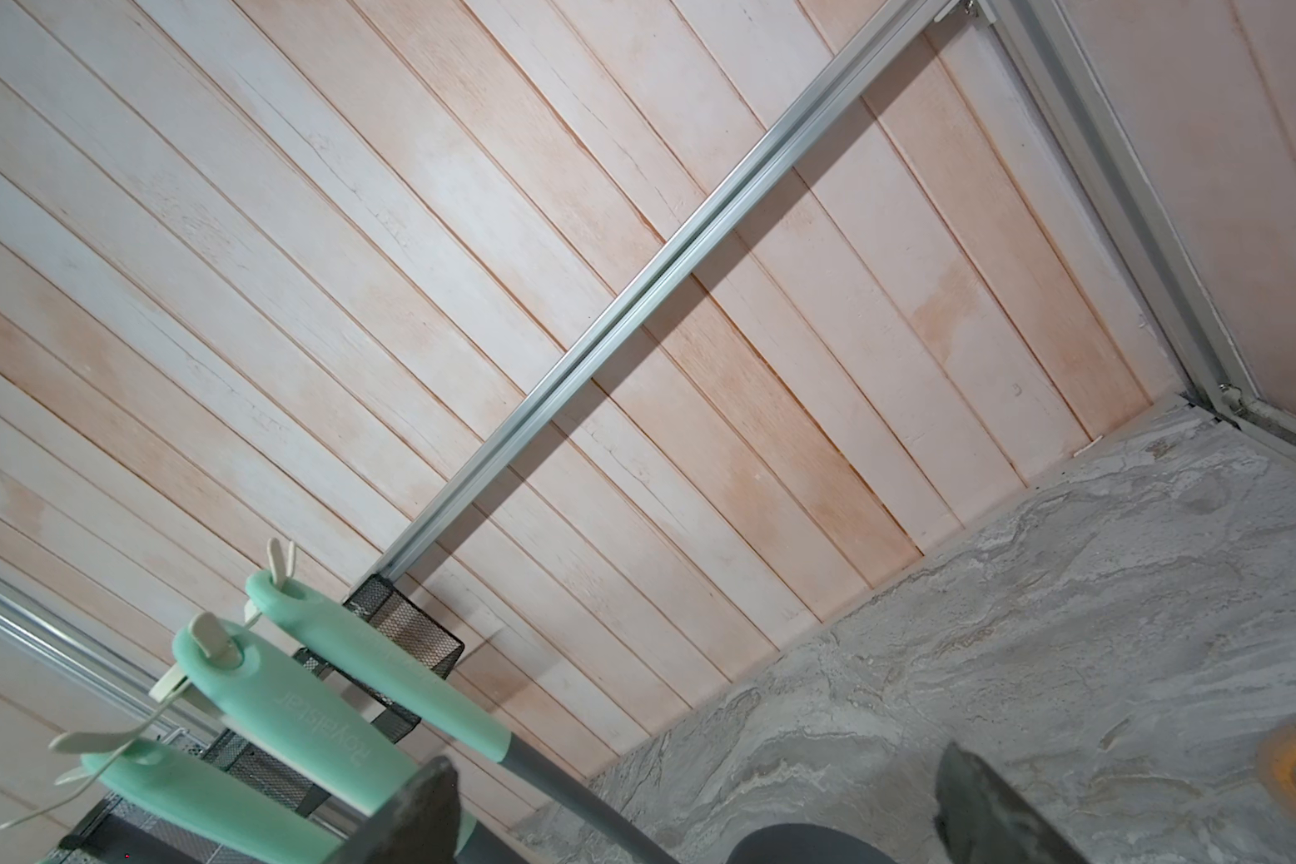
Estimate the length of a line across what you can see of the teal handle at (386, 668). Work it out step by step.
Real size ≈ 10.9 cm
Edge pixels: (249, 577), (508, 749)
Size in the image = √((508 - 249)² + (749 - 577)²) = 311 px
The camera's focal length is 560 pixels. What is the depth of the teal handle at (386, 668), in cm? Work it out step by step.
Depth = focal length × real size / size in the image = 560 × 10.9 / 311 = 19.6 cm
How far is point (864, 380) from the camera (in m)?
0.537
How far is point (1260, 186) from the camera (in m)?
0.337
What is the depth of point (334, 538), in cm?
68.5
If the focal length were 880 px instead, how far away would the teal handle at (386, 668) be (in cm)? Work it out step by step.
Depth = focal length × real size / size in the image = 880 × 10.9 / 311 = 30.8 cm
